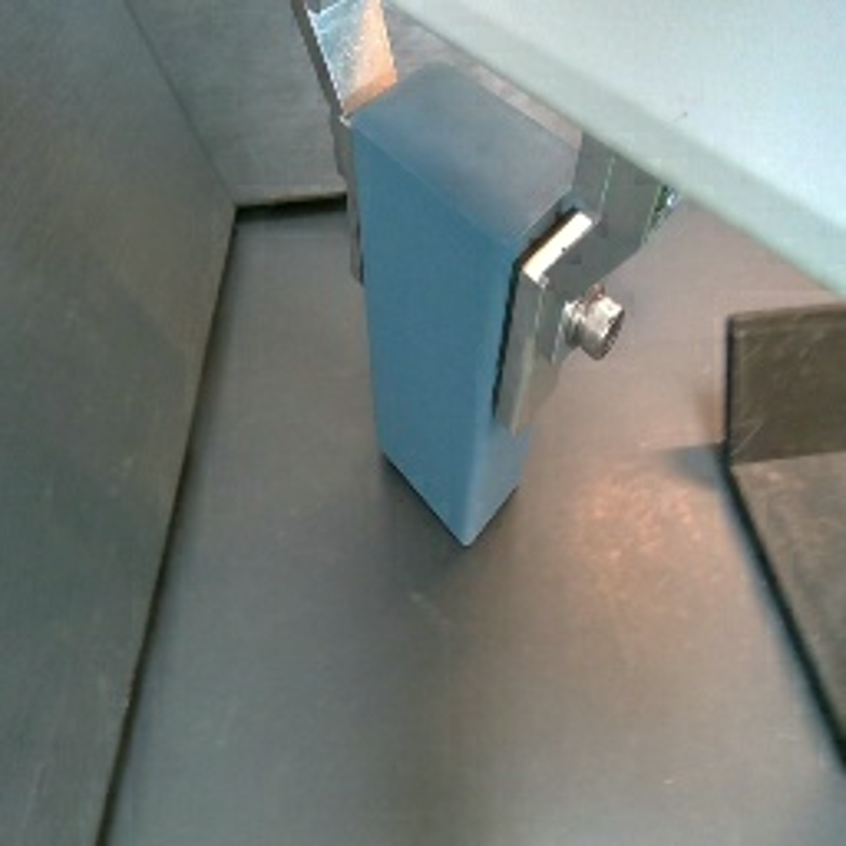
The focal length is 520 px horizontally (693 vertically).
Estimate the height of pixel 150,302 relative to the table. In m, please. Roughly 0.028 m.
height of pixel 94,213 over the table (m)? Roughly 0.050 m.
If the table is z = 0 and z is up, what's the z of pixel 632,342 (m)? Roughly 0.000 m.
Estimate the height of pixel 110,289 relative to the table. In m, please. Roughly 0.039 m.
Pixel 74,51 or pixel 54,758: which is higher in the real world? Pixel 74,51.
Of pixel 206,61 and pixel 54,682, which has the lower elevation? Pixel 54,682.
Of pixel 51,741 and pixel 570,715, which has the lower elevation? Pixel 570,715.
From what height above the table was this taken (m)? Roughly 0.164 m.
